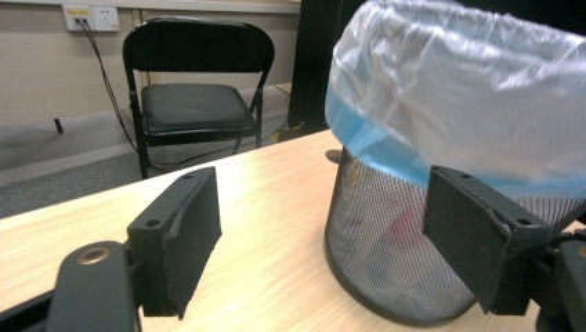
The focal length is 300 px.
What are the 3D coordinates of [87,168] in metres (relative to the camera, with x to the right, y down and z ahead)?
(-0.974, 0.009, 1.410)

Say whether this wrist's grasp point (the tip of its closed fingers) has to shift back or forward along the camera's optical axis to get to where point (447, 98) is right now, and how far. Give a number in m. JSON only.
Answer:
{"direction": "forward", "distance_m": 0.051}

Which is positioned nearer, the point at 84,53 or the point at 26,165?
the point at 84,53

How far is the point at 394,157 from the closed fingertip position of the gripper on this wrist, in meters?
0.110

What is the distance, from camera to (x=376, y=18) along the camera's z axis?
0.642ft

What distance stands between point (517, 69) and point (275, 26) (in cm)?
182.4

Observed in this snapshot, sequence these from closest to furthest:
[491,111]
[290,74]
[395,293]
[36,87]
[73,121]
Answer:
[491,111]
[395,293]
[36,87]
[73,121]
[290,74]

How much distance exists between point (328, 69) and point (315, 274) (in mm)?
1435

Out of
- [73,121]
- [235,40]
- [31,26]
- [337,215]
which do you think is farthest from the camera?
[73,121]

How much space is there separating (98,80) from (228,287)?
133.6 cm

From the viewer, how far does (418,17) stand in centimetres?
31.6

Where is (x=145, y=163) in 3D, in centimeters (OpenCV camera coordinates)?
(-52.4, -0.8, 106.3)

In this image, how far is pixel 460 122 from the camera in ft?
0.541

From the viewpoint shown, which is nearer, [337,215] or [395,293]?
[395,293]

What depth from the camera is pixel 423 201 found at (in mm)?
232

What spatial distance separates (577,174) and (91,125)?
2.027 m

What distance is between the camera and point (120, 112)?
1432mm

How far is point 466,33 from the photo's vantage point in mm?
329

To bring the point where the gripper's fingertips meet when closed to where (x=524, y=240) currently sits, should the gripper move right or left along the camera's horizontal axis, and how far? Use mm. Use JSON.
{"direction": "right", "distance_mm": 41}

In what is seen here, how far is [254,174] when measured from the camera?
47.6 cm

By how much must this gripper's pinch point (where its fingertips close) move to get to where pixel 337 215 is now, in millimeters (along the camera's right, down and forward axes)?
(39, 46, 212)

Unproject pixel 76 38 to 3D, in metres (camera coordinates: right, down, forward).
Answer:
(-0.846, -0.500, 1.162)

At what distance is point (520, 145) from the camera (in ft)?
0.523

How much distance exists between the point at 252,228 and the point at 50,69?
1.281 metres

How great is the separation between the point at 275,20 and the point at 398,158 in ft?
5.814

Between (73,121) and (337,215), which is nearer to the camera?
(337,215)

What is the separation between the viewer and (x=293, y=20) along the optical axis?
1829mm
